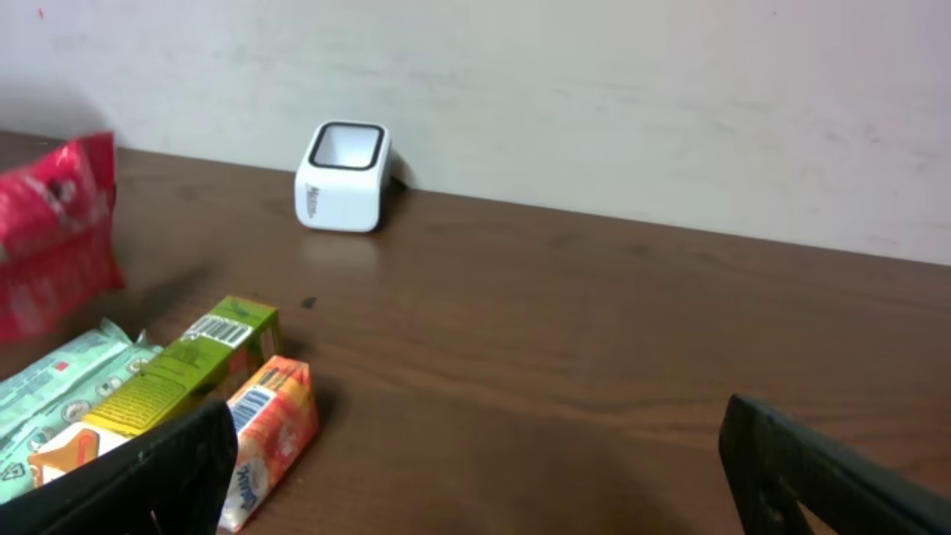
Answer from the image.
Q: If the camera's view of one object were obstructed by the other after lining them up, which would be getting obstructed, the white scanner or the green-and-white packet at column 70, row 379?
A: the white scanner
Q: Suppose something hits the white scanner on the side opposite the green-and-white packet at column 70, row 379. Does the white scanner move right or left in the image?
A: left
Q: If the image were displayed upside down on a monitor, which of the white scanner or the green-and-white packet at column 70, row 379 would a viewer see further up the screen?
A: the green-and-white packet
Q: Going straight to the red sachet at column 57, row 192 from the white scanner, does the wrist move toward the image's left or right side?
A: left
Q: If the gripper moved sideways into the red sachet at column 57, row 192, which side of the gripper, left or right, would lead into the contact, as the camera sees it?
A: left
Q: Suppose someone pokes the green-and-white packet at column 70, row 379 so it slides right in the picture; does it go toward the centre or away from the centre of the frame?
A: toward the centre
